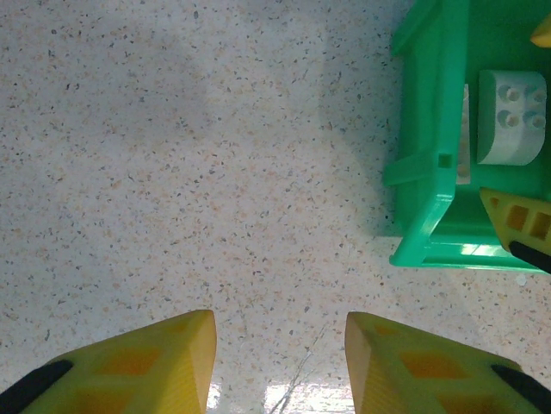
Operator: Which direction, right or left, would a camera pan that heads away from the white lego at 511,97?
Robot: Left.
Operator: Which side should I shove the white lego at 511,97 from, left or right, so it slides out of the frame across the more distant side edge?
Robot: Right.
